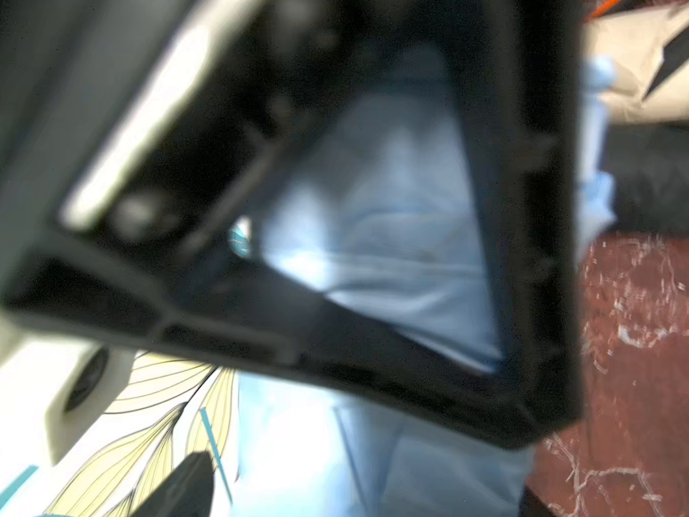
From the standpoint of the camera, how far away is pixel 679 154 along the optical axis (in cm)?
19.7

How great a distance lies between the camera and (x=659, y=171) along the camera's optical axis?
20.3 cm

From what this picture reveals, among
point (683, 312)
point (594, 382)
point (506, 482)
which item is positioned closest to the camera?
point (506, 482)

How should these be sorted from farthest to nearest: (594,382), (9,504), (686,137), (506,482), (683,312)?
(9,504), (594,382), (683,312), (686,137), (506,482)

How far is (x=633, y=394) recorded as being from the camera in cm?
23.1

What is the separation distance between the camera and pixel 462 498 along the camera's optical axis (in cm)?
6.5

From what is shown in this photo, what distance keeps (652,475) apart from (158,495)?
0.29 m

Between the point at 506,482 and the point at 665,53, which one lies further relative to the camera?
the point at 665,53

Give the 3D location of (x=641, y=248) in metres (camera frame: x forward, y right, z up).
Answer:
(0.240, 0.207, 0.006)

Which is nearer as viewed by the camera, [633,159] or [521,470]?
[521,470]

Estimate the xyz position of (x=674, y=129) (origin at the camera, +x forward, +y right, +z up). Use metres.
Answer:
(0.205, 0.194, 0.071)

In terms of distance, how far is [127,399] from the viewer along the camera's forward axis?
0.49 meters

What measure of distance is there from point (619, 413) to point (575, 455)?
0.149 feet

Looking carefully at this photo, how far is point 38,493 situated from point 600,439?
623 millimetres

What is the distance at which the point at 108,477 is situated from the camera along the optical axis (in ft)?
1.50

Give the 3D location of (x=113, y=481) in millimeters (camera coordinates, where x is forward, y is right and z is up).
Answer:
(458, -325, -294)

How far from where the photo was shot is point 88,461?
17.61 inches

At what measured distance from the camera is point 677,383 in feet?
0.71

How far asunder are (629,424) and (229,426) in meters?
0.53

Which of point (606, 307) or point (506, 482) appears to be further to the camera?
point (606, 307)

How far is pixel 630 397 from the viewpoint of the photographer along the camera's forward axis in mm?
232

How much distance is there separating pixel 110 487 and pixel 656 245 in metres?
0.66

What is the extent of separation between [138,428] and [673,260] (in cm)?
62.9
